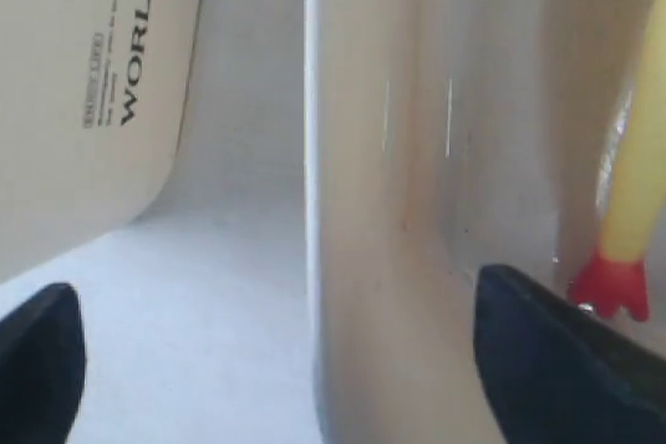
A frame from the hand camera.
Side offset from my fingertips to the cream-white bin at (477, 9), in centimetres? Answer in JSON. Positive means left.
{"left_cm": -8.0}
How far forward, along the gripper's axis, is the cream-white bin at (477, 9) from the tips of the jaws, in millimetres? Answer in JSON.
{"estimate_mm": 143}
